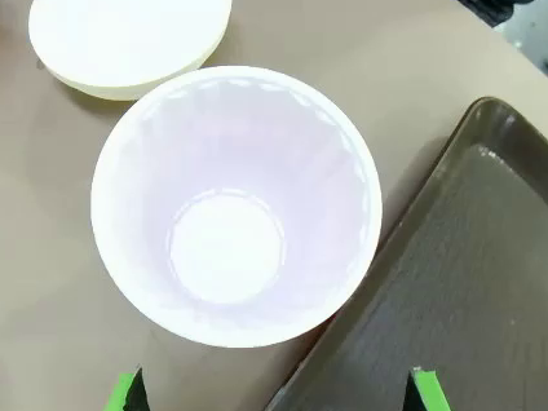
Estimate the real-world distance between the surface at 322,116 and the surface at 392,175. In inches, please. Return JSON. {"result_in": 4.7}
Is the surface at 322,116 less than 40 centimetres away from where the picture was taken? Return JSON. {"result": true}
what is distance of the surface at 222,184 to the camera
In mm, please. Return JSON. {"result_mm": 241}
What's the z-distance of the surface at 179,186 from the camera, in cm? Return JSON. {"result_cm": 21.9}
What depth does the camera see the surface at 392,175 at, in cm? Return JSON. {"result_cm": 28.0}
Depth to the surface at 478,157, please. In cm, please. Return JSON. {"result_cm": 29.2}
